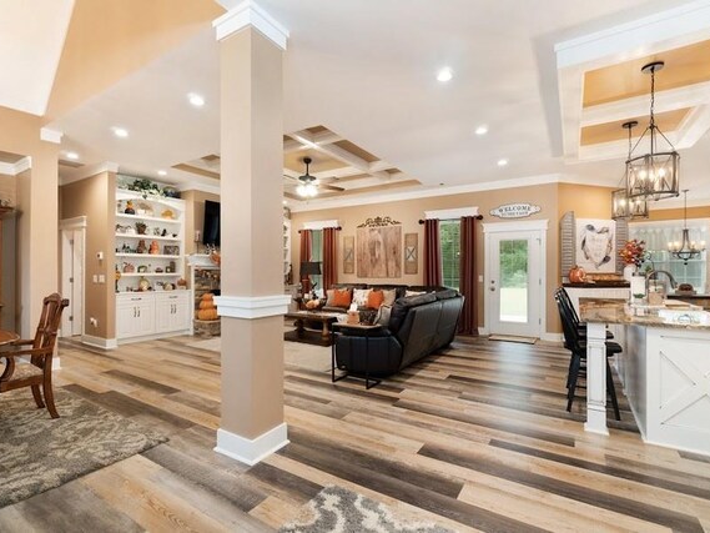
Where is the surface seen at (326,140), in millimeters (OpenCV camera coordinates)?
(-397, -1756, 4963)

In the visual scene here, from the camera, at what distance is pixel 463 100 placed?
11.6ft

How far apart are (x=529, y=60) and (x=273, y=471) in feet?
11.8

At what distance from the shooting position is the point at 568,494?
200 cm

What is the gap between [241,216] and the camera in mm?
2387

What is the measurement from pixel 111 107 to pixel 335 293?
4993mm

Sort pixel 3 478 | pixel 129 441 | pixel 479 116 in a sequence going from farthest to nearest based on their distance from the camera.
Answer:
pixel 479 116 → pixel 129 441 → pixel 3 478

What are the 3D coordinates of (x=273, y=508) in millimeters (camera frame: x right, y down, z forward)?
(-434, 1298, 1913)

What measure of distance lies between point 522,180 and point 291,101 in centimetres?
465

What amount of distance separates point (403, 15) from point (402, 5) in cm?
9

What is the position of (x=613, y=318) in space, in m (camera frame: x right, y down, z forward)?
(1.99, 0.40, 2.71)

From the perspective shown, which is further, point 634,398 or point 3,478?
point 634,398

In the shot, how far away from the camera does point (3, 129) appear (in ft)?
13.8

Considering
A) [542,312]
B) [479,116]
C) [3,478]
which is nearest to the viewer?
[3,478]

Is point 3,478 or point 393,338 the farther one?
point 393,338

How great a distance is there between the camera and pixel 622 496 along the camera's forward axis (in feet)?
6.49

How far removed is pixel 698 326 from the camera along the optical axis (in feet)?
7.86

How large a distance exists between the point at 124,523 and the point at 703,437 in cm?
362

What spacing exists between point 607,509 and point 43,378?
4163 mm

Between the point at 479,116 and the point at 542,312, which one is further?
the point at 542,312

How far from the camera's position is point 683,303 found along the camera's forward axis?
379 cm

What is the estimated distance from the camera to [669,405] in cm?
252

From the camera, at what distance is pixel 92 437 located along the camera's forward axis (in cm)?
272
